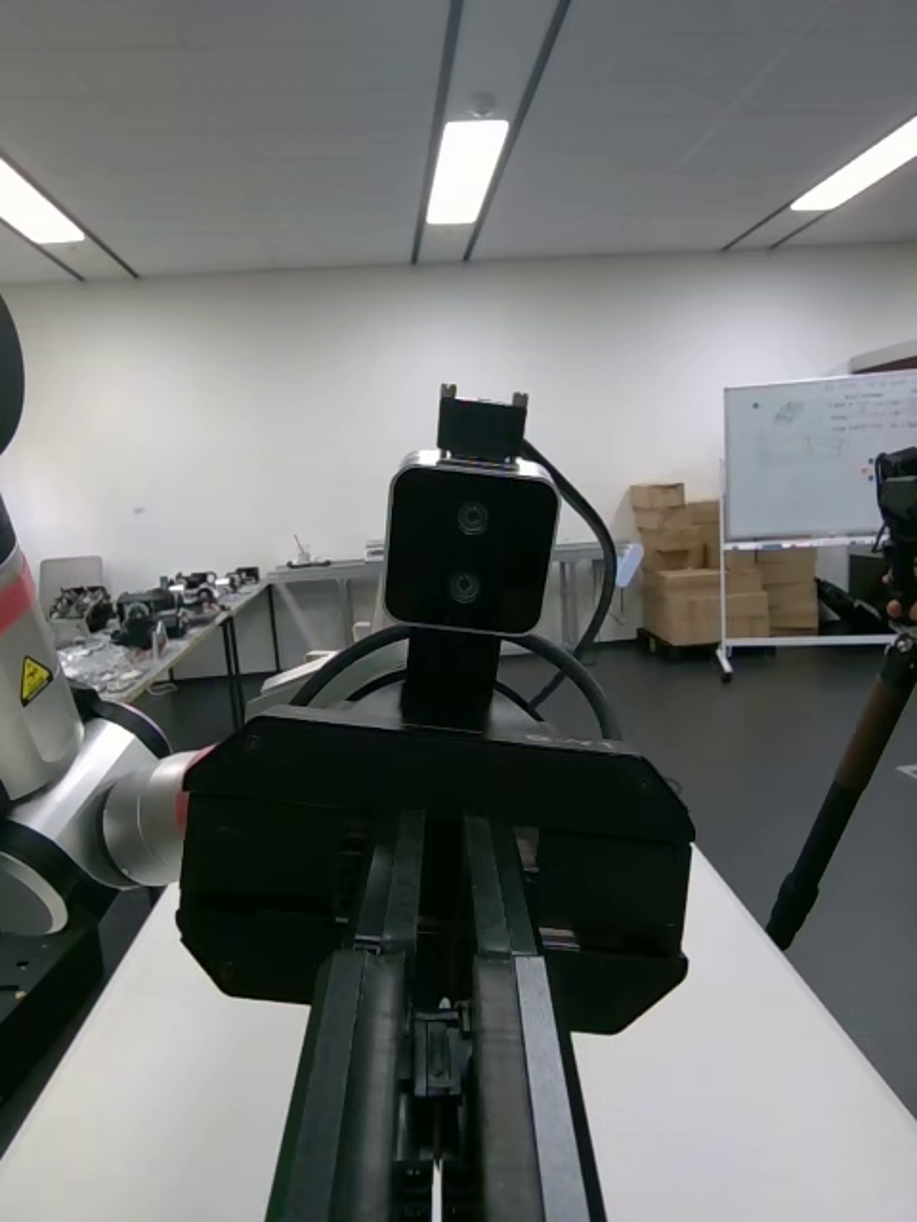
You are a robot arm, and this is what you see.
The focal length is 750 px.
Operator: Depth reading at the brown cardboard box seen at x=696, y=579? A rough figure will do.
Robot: The brown cardboard box seen at x=696, y=579 lies at roughly 4602 millimetres from the camera.
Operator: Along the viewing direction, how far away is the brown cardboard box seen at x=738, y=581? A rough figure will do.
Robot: Measured from the camera, the brown cardboard box seen at x=738, y=581 is 4593 millimetres away.
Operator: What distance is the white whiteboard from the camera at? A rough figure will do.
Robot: The depth of the white whiteboard is 4322 millimetres.
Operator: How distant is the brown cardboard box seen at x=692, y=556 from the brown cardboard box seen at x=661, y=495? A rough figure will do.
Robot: The brown cardboard box seen at x=692, y=556 lies at a distance from the brown cardboard box seen at x=661, y=495 of about 437 millimetres.
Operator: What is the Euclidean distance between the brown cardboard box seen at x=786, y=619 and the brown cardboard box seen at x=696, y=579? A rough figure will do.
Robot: The brown cardboard box seen at x=696, y=579 lies at a distance from the brown cardboard box seen at x=786, y=619 of about 643 millimetres.
